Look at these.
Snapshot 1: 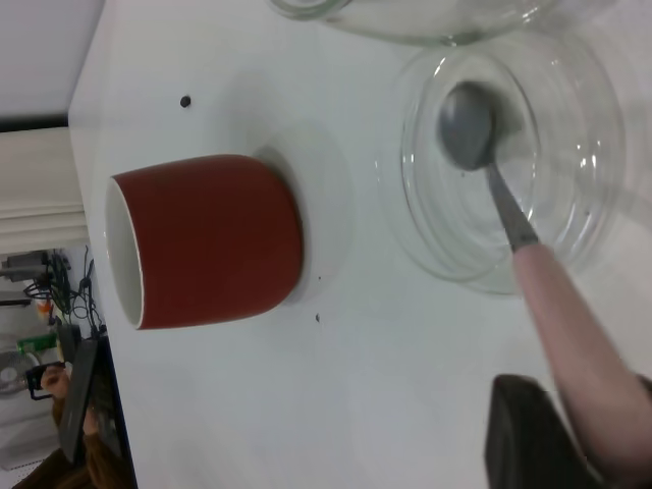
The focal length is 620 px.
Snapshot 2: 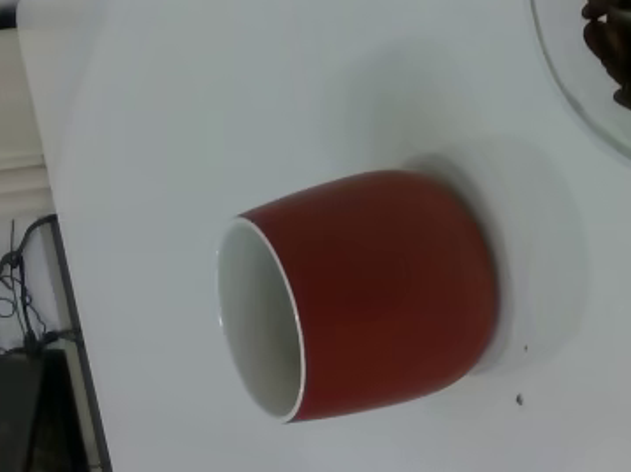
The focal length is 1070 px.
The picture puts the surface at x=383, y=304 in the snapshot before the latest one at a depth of 0.280 m.
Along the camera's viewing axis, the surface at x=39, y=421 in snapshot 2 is 1.399 m out.
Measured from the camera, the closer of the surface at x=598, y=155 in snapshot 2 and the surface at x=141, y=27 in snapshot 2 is the surface at x=598, y=155 in snapshot 2.
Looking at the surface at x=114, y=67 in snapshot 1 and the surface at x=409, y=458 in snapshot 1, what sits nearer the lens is the surface at x=409, y=458 in snapshot 1.
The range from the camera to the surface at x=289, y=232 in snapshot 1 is 0.324 m.
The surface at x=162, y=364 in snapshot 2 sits 0.813 m from the camera.
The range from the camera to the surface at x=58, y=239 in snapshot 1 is 0.916 m.
